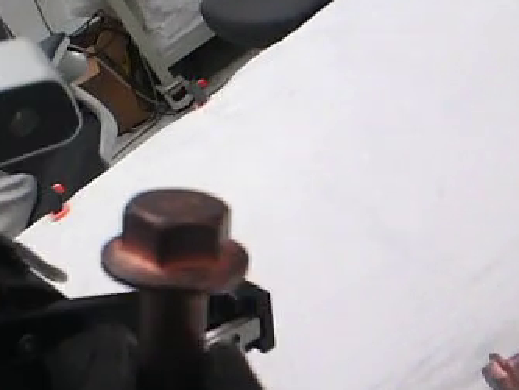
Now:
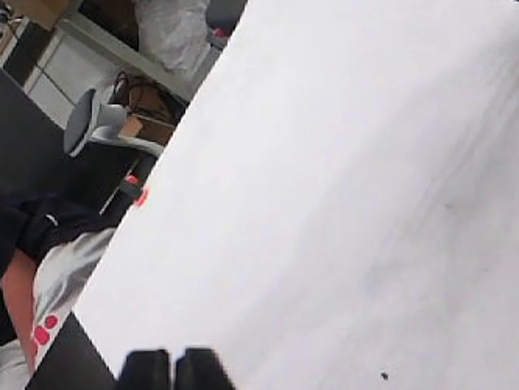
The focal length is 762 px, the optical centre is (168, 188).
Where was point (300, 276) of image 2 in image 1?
out of view
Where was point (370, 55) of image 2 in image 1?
[327, 218]
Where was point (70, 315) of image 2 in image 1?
out of view
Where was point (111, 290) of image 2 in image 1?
out of view
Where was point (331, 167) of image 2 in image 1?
hidden
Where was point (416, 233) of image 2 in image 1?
out of view
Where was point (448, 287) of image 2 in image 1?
out of view
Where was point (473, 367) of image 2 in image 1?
out of view
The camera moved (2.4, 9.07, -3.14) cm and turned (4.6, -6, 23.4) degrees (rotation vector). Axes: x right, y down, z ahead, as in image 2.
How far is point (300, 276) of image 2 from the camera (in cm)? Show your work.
In image 1: out of view, so can't triangulate
Depth ≈ 43.7 cm
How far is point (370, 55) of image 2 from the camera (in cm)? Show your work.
In image 1: (327, 218)
Lens distortion: small
With the camera's turn undone = (327, 218) rotated by (-4.6, 6, -23.4) degrees = (422, 195)
Parallax in y = 195 - 55 = 140 px
Pixels from centre = 195 - 188 = 7 px
Depth = (focal length * move down - pixels from centre * move ahead) / parallax = (762 * 9.07 - 7 * (-3.14)) / 140 = (6911.34 - (-21.98)) / 140 = 6933.32 / 140 = 49.5 cm
